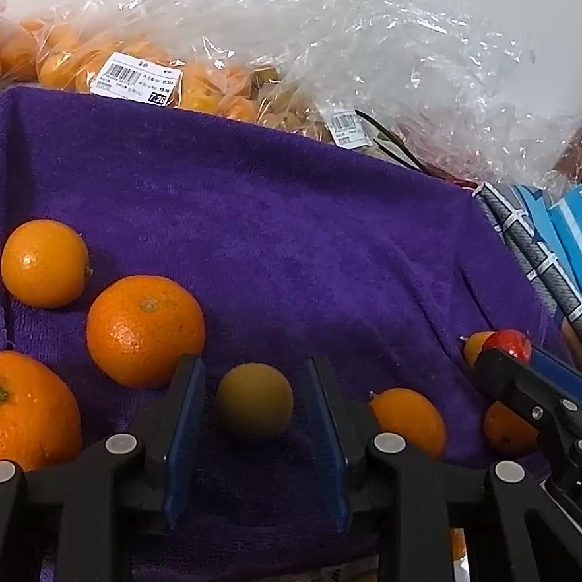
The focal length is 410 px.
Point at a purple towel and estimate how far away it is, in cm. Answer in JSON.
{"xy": [260, 215], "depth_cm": 22.4}
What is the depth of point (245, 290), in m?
0.18
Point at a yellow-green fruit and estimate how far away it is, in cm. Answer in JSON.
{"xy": [254, 401], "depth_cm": 12.4}
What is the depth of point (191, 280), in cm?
17.6
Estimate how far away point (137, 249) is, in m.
0.18
